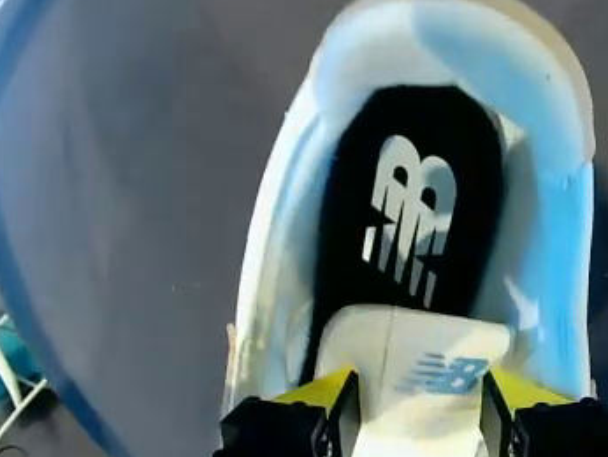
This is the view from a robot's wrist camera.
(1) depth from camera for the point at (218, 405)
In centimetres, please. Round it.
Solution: It's 23cm away.
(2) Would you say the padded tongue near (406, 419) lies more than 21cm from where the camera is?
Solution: No.
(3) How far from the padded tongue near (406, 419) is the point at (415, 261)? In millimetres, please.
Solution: ~55mm
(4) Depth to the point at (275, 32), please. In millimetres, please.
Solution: Approximately 174mm.
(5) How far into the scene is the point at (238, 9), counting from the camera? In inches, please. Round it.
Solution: The depth is 7in.
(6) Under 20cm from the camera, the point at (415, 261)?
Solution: Yes.
